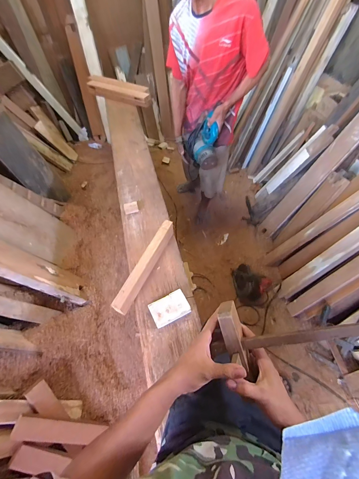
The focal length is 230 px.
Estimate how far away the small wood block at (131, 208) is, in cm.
100.6
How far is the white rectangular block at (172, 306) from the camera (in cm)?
74.6
